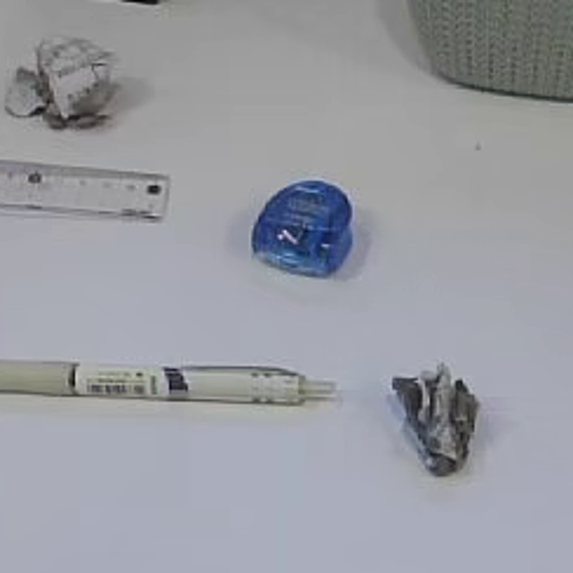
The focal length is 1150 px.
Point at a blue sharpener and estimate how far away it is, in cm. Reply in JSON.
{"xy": [304, 236], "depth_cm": 45.6}
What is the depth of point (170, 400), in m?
0.423
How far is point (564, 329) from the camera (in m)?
0.447
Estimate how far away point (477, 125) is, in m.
0.527
